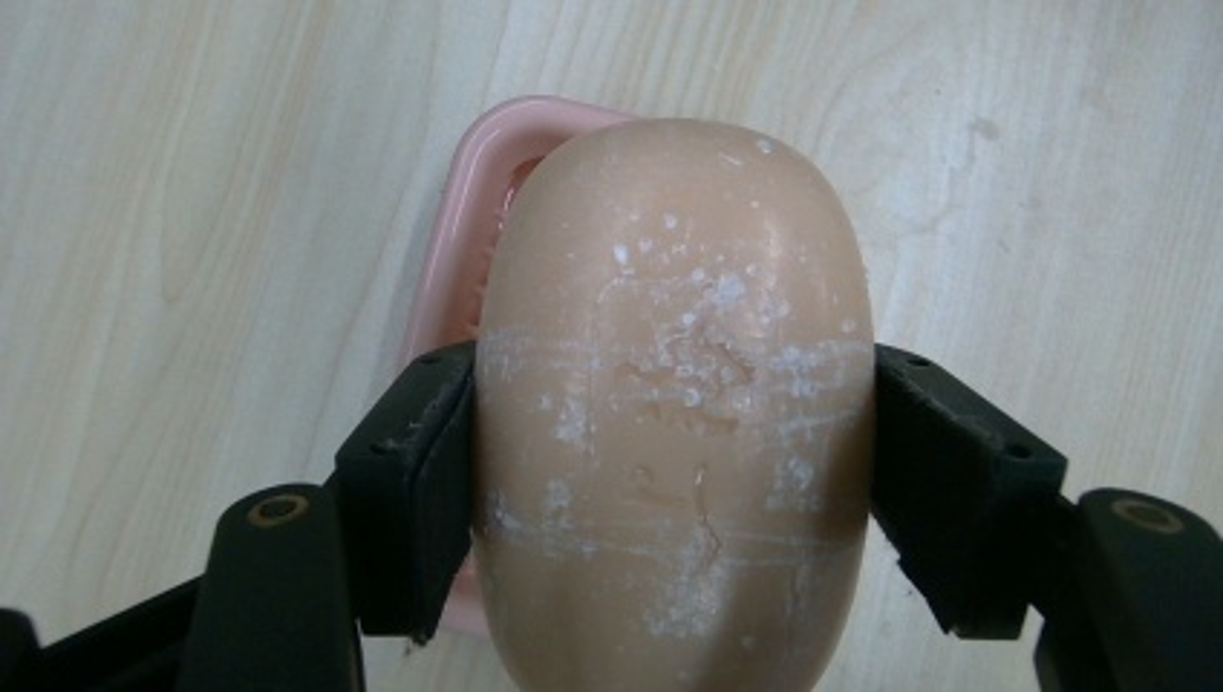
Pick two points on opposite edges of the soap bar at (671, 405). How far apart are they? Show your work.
True size ≈ 5.2 cm
Endpoints: (476, 403), (871, 409)
Size in pixels = √((871 - 476)² + (409 - 403)²) = 395 px
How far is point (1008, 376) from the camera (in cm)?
17.1
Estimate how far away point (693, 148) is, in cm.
8.1
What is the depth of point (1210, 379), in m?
0.17
